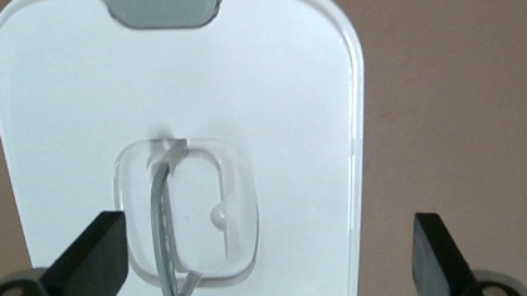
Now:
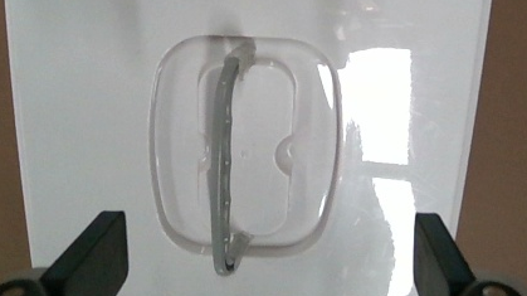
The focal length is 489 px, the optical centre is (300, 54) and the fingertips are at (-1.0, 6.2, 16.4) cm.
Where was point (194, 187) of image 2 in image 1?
[153, 240]
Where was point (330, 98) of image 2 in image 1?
[247, 176]
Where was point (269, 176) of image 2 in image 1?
[208, 232]
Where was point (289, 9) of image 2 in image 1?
[207, 118]
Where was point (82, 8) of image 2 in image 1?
[54, 125]
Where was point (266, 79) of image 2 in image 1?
[197, 166]
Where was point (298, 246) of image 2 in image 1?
[237, 277]
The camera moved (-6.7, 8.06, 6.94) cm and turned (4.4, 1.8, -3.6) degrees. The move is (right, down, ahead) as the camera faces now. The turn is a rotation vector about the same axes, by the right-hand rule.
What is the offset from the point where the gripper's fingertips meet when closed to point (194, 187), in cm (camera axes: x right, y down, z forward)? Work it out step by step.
Same point in image 1: (153, 240)
Lens distortion: small
With the camera's turn undone = (153, 240) rotated by (-4.4, -1.8, 3.6) degrees = (118, 276)
Parallax in y = 276 - 187 = 89 px
Pixels from centre = 276 - 54 = 222 px
Depth = (focal length * move down - pixels from centre * move ahead) / parallax = (489 * 8.06 - 222 * 6.94) / 89 = (3941.34 - 1540.68) / 89 = 2400.66 / 89 = 27.0 cm
Right of the camera = (x - centre x) * depth / focal length = (194 - 300) * 27.0 / 489 = -5.9 cm
Down from the camera = (y - centre y) * depth / focal length = (187 - 54) * 27.0 / 489 = 7.3 cm
From the fingertips = (right, down, depth) - fingertips = (-5.9, 7.3, 27.0) - (-1.0, 6.2, 16.4) = (-4.9, 1.1, 10.6) cm
Is that point where the fingertips would close? no
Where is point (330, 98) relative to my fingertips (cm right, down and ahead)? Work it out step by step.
Same point in image 1: (247, 176)
Lens distortion: small
With the camera's turn undone = (247, 176) rotated by (-4.4, -1.8, 3.6) degrees = (221, 213)
Parallax in y = 213 - 98 = 115 px
Pixels from centre = 213 - 54 = 159 px
Depth = (focal length * move down - pixels from centre * move ahead) / parallax = (489 * 8.06 - 159 * 6.94) / 115 = (3941.34 - 1103.46) / 115 = 2837.88 / 115 = 24.7 cm
Right of the camera = (x - centre x) * depth / focal length = (330 - 300) * 24.7 / 489 = 1.5 cm
Down from the camera = (y - centre y) * depth / focal length = (98 - 54) * 24.7 / 489 = 2.2 cm
From the fingertips = (right, down, depth) - fingertips = (1.5, 2.2, 24.7) - (-1.0, 6.2, 16.4) = (2.5, -4.0, 8.3) cm
Is that point where the fingertips would close? no
